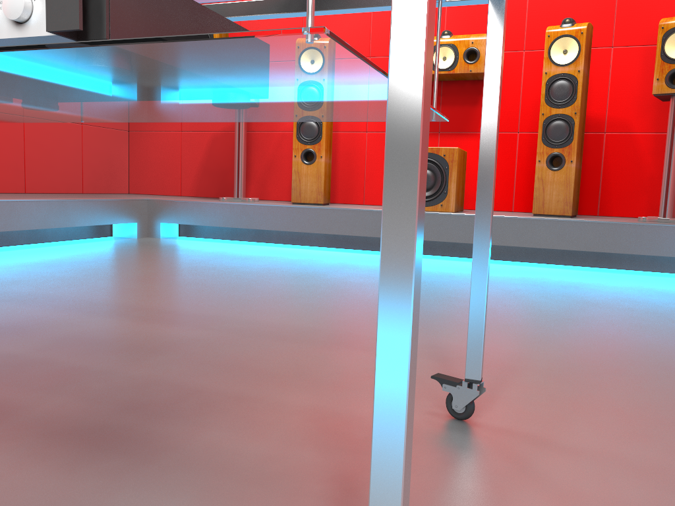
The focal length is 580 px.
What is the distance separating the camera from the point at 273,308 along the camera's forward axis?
175 cm

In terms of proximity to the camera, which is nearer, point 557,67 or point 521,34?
point 557,67

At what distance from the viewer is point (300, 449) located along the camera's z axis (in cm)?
82

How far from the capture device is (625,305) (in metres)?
2.01

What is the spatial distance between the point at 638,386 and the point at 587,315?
2.30ft

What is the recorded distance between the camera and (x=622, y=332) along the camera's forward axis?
1.61m

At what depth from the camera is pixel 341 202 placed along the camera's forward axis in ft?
13.5

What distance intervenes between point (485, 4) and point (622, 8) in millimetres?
792

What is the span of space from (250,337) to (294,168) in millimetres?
2320

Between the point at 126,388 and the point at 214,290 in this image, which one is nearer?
the point at 126,388

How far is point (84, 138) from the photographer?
426 cm

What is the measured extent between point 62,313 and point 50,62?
3.89 feet

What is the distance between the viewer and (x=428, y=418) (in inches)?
37.4

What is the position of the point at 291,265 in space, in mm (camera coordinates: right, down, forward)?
(-216, 57, 2712)

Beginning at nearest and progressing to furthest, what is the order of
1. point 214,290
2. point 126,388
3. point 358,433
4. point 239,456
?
point 239,456 → point 358,433 → point 126,388 → point 214,290

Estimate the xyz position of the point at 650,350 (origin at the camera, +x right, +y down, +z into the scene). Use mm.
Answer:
(765, 238, 1430)

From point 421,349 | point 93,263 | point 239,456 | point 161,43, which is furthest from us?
point 93,263

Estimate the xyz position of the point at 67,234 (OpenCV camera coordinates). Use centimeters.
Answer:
(-157, -11, 340)

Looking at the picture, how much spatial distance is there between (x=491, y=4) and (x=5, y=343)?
3.89ft

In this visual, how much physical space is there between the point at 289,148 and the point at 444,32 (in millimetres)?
1335

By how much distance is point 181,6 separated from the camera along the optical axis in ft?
2.11

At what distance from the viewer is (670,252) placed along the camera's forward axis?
2.75 meters

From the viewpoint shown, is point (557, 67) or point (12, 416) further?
point (557, 67)
